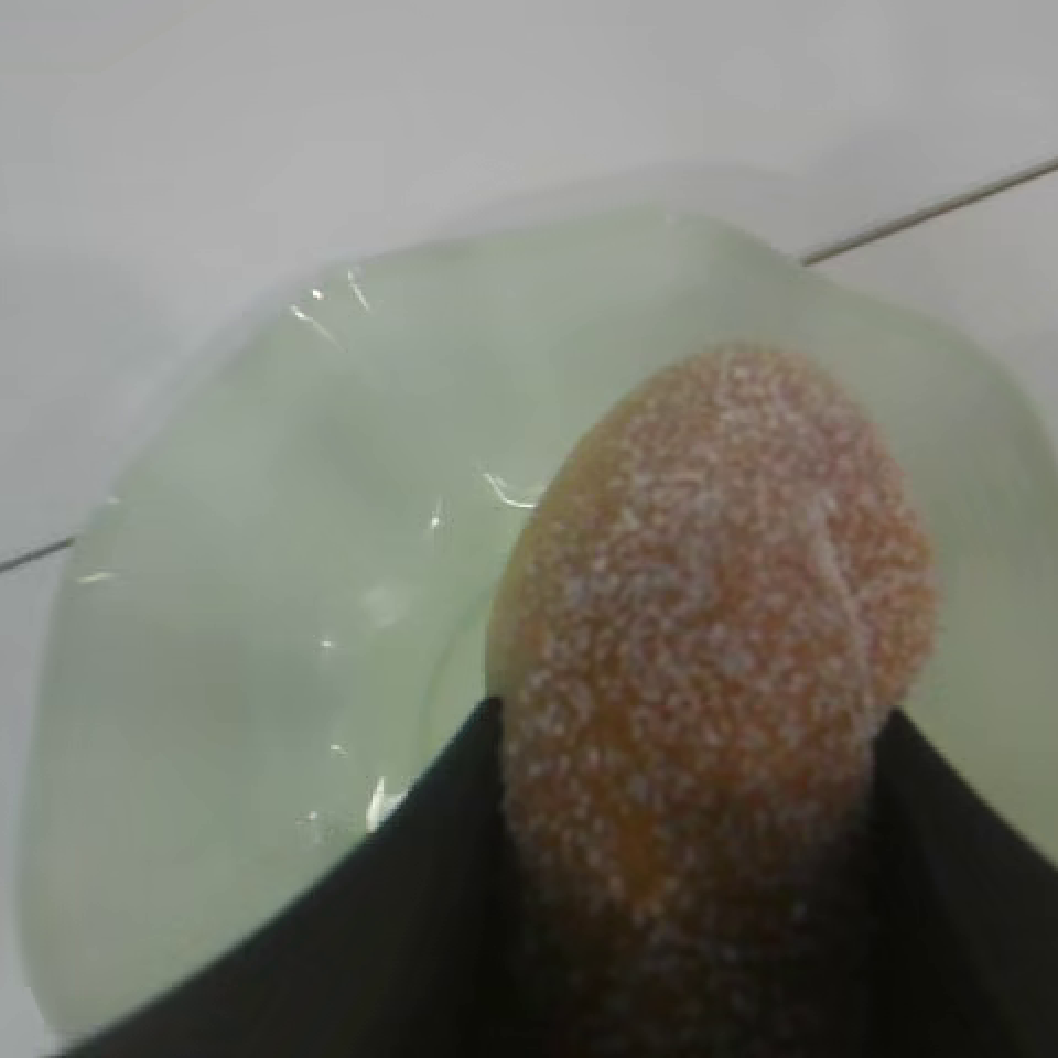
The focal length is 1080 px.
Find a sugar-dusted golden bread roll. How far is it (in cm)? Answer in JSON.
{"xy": [713, 627], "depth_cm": 9.4}
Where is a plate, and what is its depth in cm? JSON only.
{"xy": [272, 611], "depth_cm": 24.6}
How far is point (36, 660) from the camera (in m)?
0.27
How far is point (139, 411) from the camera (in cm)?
28.5
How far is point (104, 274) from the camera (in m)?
0.30
